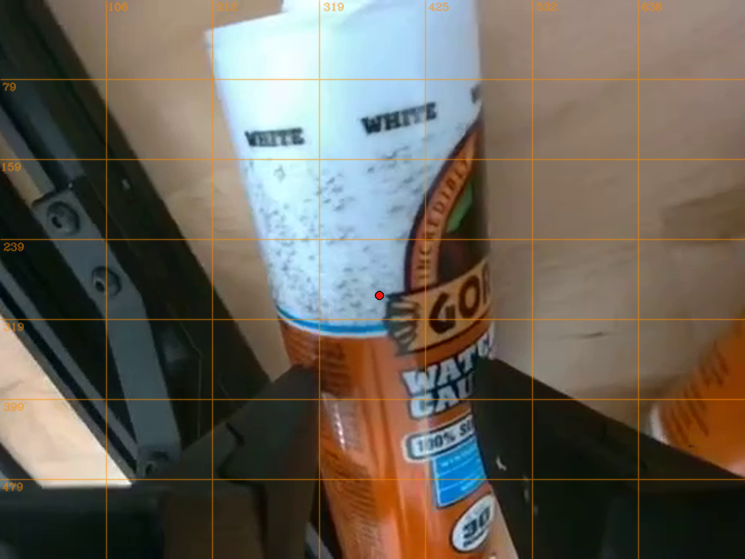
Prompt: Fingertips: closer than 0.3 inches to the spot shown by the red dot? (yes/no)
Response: no

